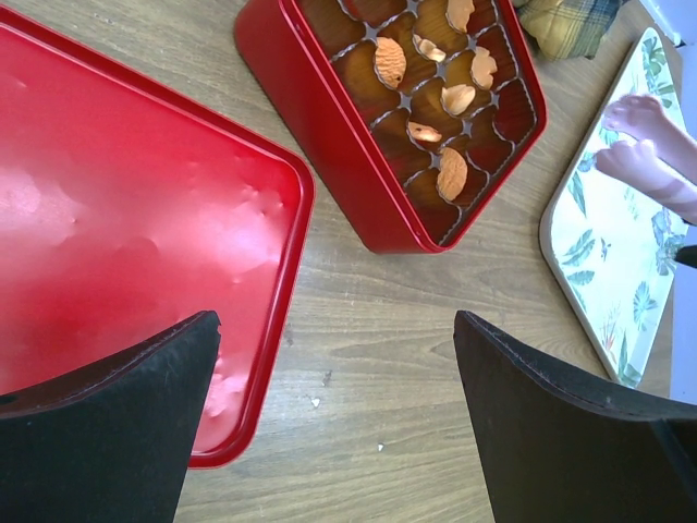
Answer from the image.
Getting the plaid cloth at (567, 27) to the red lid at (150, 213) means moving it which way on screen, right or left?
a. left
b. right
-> a. left
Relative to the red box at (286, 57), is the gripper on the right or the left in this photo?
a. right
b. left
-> a. right
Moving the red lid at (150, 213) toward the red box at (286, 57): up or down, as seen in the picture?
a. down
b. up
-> b. up
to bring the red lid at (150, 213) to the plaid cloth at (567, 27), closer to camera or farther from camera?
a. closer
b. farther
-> b. farther
